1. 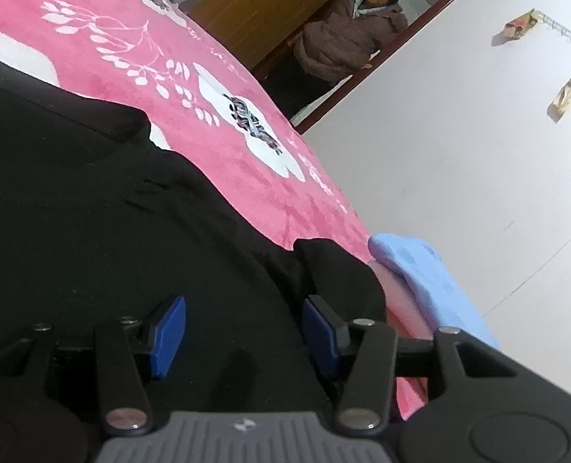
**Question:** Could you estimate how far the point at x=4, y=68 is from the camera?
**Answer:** 0.139 m.

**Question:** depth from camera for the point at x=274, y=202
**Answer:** 0.357 m.

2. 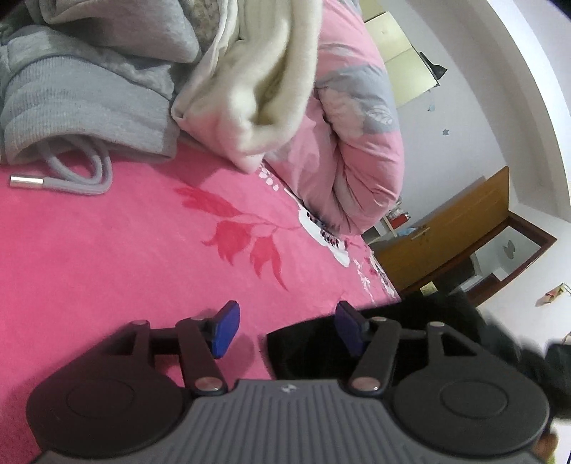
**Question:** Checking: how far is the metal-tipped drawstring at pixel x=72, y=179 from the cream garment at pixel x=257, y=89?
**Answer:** 0.155 m.

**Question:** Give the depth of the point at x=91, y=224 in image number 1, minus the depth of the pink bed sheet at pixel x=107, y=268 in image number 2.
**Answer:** 0.029 m.

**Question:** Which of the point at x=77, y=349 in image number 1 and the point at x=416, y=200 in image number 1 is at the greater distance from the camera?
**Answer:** The point at x=416, y=200 in image number 1.

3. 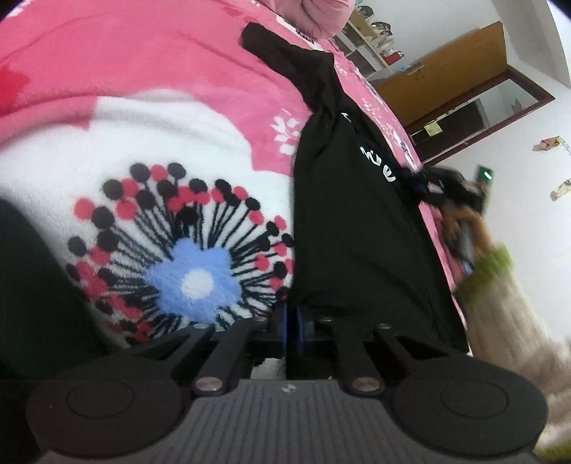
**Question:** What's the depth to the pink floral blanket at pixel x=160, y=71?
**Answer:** 0.139 m.

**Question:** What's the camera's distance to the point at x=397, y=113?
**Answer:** 2.338 m.

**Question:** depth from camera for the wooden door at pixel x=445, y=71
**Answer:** 1.796 m.

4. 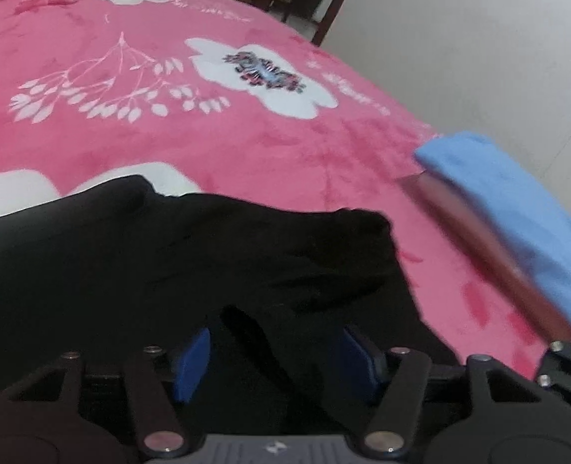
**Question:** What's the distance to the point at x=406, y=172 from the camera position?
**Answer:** 0.439 m.

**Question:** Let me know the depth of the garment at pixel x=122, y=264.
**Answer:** 0.173 m.

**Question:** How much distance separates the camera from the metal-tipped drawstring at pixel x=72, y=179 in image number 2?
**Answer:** 0.103 m.

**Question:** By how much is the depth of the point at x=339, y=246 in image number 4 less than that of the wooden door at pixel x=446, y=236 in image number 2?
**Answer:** 1.961 m.

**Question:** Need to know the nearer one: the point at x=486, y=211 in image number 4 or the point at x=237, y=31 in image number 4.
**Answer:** The point at x=486, y=211 in image number 4.

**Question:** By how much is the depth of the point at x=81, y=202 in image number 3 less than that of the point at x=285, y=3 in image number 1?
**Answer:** 1.987 m.

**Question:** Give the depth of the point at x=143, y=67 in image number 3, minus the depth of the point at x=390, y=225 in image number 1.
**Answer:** -1.420 m.

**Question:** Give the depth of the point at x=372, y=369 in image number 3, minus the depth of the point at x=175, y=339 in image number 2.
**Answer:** -0.022 m.

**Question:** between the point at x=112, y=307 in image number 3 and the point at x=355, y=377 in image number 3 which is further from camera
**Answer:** The point at x=112, y=307 in image number 3.

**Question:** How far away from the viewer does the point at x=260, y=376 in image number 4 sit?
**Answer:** 0.160 m.

